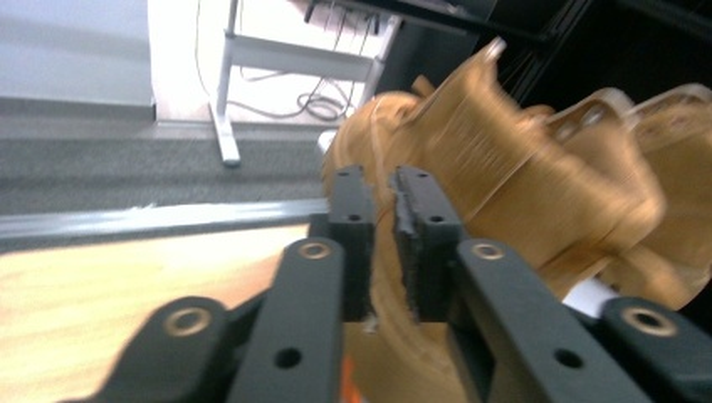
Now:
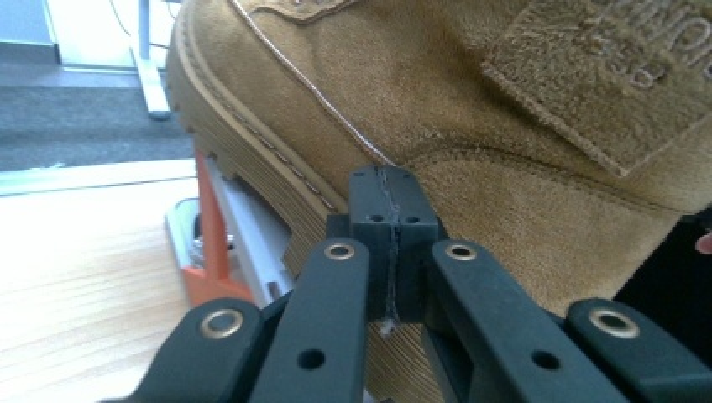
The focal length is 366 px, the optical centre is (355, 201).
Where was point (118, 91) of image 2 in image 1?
[198, 142]
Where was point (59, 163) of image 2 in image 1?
[152, 203]
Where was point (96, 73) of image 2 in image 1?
[182, 126]
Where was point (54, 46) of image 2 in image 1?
[153, 106]
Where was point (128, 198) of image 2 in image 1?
[258, 239]
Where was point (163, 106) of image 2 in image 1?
[235, 155]
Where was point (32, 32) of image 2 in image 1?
[137, 96]
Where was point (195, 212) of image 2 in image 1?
hidden
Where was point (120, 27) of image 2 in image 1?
[202, 88]
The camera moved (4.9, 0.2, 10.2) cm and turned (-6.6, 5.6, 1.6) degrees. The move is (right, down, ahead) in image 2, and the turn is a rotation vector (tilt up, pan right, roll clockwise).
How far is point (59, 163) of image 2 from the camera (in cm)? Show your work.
Same point in image 1: (152, 203)
Lens distortion: small
Without the rotation = (152, 203) rotated by (6.6, -5.6, -1.6) degrees = (101, 166)
Disparity in x = 101 - 59 = 42 px
Pixels from centre = 101 - 355 = -254 px
Depth = (focal length * move right - pixels from centre * move ahead) / disparity = (366 * 4.9 - (-254) * 10.2) / 42 = (1793.4 - (-2590.8)) / 42 = 4384.2 / 42 = 104.4 cm
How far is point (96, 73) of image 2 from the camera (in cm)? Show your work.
Same point in image 1: (182, 126)
Lens distortion: small
Without the rotation = (182, 126) rotated by (6.6, -5.6, -1.6) degrees = (127, 81)
Disparity in x = 127 - 96 = 31 px
Pixels from centre = 127 - 355 = -228 px
Depth = (focal length * move right - pixels from centre * move ahead) / disparity = (366 * 4.9 - (-228) * 10.2) / 31 = (1793.4 - (-2325.6)) / 31 = 4119 / 31 = 132.9 cm
